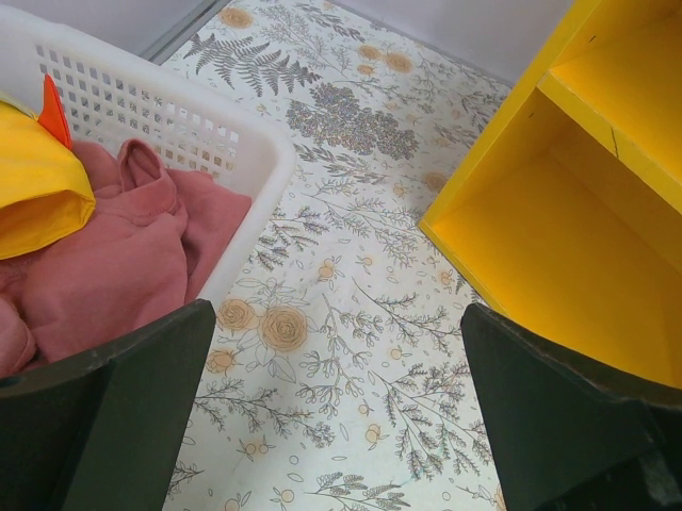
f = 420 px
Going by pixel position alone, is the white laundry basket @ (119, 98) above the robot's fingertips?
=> Yes
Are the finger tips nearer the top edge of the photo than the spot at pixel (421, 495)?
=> Yes
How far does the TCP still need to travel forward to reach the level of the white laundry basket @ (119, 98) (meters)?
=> Approx. 0.211 meters
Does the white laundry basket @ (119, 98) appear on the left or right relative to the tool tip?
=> Left
